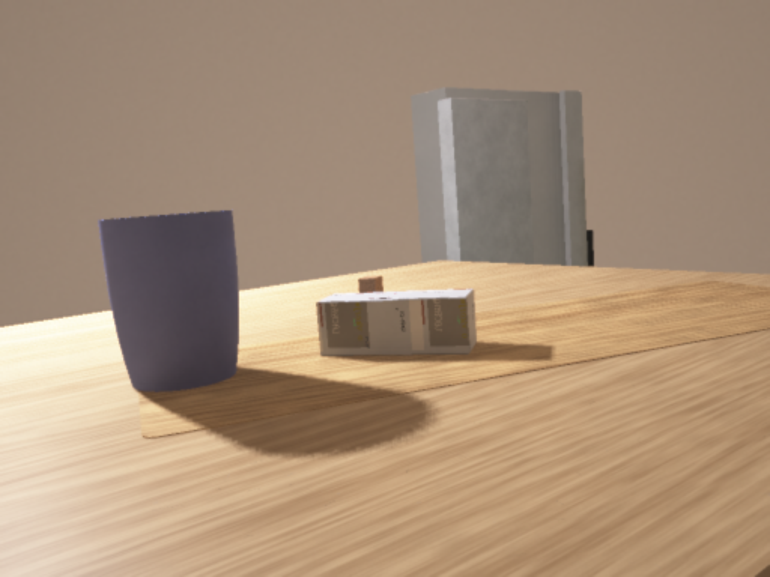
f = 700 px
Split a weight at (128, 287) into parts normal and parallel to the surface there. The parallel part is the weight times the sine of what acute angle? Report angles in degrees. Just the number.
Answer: 88
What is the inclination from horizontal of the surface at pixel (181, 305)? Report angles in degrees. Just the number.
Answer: 87
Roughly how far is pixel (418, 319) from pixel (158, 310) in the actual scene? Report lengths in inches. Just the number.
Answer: 7
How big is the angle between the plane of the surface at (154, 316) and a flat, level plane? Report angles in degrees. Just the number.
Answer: 86
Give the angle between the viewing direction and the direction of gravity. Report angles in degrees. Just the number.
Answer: 82
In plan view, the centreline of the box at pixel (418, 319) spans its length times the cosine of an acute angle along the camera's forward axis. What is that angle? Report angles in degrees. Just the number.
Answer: 75
